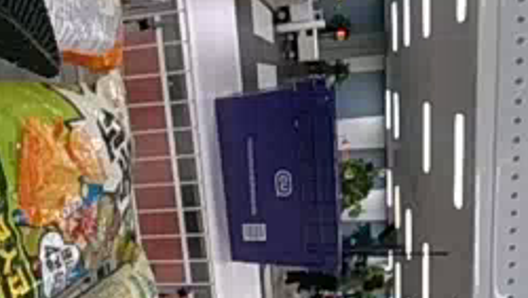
<question>The purple crate width? Reply in plain English.</question>
<answer>That'd be about 0.32 m.</answer>
<question>What's the biggest dimension of the purple crate? Reply in plain English.</question>
<answer>Around 0.50 m long.</answer>
